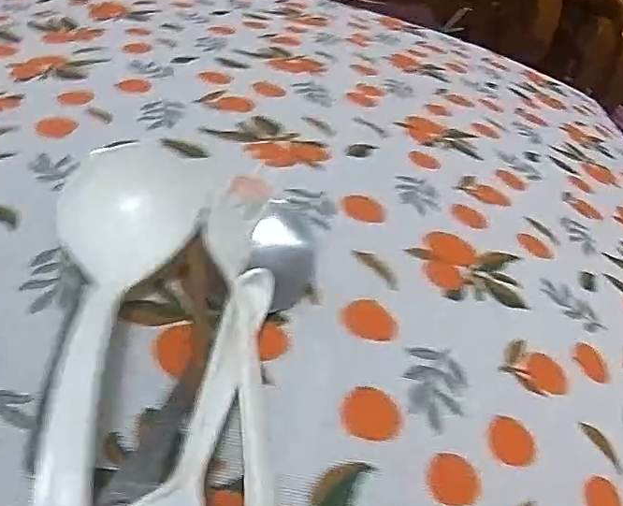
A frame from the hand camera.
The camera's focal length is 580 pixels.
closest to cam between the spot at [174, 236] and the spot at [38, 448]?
The spot at [38, 448]
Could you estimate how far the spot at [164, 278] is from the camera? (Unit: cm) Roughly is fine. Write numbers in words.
Twenty centimetres
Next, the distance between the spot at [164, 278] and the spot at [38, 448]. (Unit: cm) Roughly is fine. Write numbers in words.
Eight centimetres
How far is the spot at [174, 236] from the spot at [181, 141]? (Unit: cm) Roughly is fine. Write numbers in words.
Ten centimetres
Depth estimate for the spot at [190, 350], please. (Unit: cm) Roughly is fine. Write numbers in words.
Eighteen centimetres
